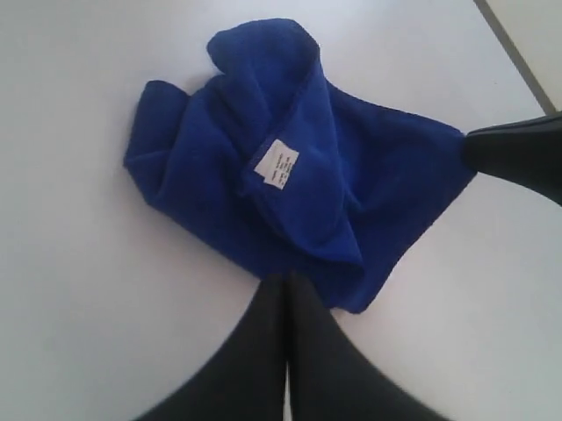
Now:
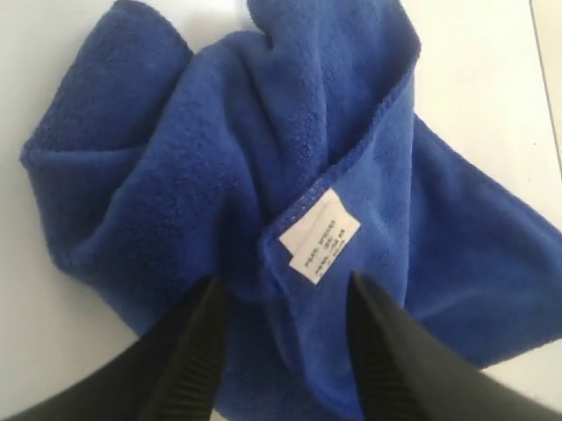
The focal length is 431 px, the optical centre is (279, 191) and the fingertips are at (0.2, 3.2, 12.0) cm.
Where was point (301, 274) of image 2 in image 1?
[272, 185]
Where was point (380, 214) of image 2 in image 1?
[315, 147]
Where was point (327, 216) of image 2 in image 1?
[277, 152]
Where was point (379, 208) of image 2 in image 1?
[314, 144]
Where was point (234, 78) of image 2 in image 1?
[212, 100]
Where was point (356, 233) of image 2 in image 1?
[298, 158]
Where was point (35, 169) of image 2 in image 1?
[129, 167]
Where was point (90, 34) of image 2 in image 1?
[138, 103]
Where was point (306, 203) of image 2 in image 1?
[264, 148]
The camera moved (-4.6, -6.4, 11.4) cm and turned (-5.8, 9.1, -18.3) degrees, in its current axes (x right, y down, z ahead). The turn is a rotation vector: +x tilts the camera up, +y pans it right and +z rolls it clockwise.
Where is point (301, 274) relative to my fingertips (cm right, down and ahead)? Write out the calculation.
In image 1: (272, 185)
Lens distortion: small
Corrected for the turn = (272, 185) rotated by (5.8, -9.1, 18.3) degrees = (213, 128)
Disparity in y = 128 - 274 = -146 px
Pixels from centre = 128 - 191 = -63 px
Depth = (focal length * move down - pixels from centre * move ahead) / disparity = (431 * (-6.4) - (-63) * 11.4) / (-146) = (-2758.4 - (-718.2)) / (-146) = -2040.2 / (-146) = 14.0 cm
Right of the camera = (x - centre x) * depth / focal length = (301 - 279) * 14.0 / 431 = 0.7 cm
Down from the camera = (y - centre y) * depth / focal length = (274 - 191) * 14.0 / 431 = 2.7 cm
Offset = (right, down, depth) - fingertips = (0.7, 2.7, 14.0) - (0.2, 3.2, 12.0) = (0.5, -0.5, 2.0) cm
Between the fingers? no
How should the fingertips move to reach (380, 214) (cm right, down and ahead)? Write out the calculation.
In image 1: (315, 147)
Lens distortion: small
Corrected for the turn = (315, 147) rotated by (5.8, -9.1, 18.3) degrees = (267, 106)
Disparity in x = 267 - 380 = -113 px
Pixels from centre = 267 - 279 = -12 px
Depth = (focal length * move right - pixels from centre * move ahead) / disparity = (431 * (-4.6) - (-12) * 11.4) / (-113) = (-1982.6 - (-136.8)) / (-113) = -1845.8 / (-113) = 16.3 cm
Right of the camera = (x - centre x) * depth / focal length = (380 - 279) * 16.3 / 431 = 3.8 cm
Down from the camera = (y - centre y) * depth / focal length = (214 - 191) * 16.3 / 431 = 0.9 cm
Offset = (right, down, depth) - fingertips = (3.8, 0.9, 16.3) - (0.2, 3.2, 12.0) = (3.6, -2.3, 4.3) cm
Between the fingers? no
